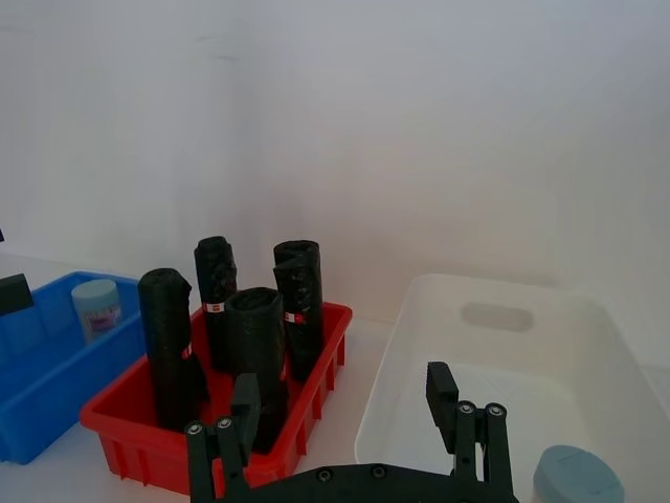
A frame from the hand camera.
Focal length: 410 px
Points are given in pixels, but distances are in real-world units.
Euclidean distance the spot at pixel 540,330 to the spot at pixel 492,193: 0.163 meters.
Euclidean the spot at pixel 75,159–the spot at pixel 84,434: 0.454 meters.
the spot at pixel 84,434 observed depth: 0.398 meters.
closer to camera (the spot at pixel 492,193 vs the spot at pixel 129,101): The spot at pixel 492,193.
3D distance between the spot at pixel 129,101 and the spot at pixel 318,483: 0.628 meters.
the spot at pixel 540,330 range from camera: 0.448 meters.
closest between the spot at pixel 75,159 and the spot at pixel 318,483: The spot at pixel 318,483.
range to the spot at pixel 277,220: 0.589 meters.
